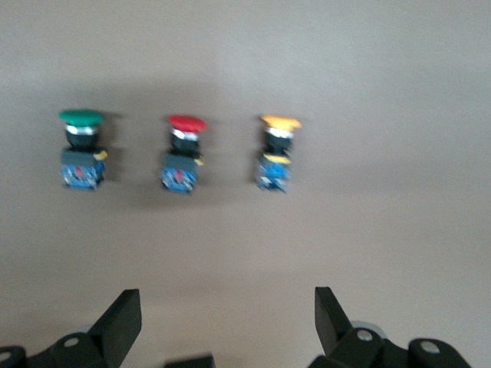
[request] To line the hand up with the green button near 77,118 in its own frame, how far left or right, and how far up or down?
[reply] Go 15.1 centimeters left and 10.9 centimeters up.
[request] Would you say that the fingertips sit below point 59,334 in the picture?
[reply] No.
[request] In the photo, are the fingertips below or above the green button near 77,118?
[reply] In the photo, the fingertips are below the green button near 77,118.
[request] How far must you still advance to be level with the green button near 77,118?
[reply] 13.5 centimeters or so.
